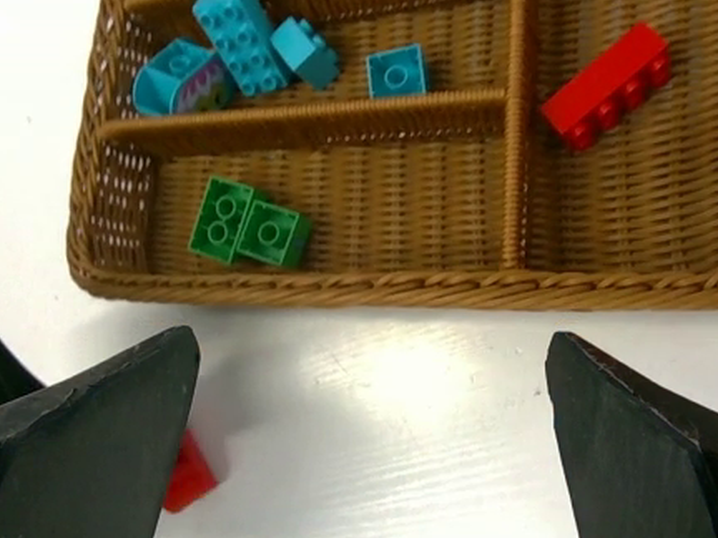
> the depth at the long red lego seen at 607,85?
30.7 cm
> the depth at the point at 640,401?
9.7 cm
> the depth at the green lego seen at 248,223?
38.0 cm
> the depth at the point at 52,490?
9.2 cm
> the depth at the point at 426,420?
35.4 cm
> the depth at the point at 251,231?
38.3 cm
